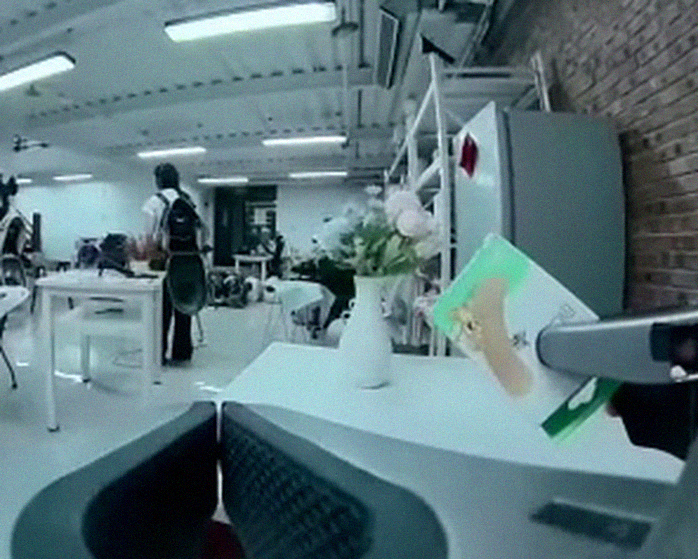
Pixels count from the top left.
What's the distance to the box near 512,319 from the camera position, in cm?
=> 23 cm
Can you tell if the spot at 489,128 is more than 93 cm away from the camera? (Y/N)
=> Y
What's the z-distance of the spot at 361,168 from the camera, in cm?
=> 424 cm
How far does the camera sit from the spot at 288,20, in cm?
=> 193 cm
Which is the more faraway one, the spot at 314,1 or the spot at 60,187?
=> The spot at 60,187
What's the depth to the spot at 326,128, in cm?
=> 414 cm
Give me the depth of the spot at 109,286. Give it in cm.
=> 137 cm
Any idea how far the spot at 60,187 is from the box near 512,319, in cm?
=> 513 cm
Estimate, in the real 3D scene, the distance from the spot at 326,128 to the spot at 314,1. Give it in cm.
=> 233 cm
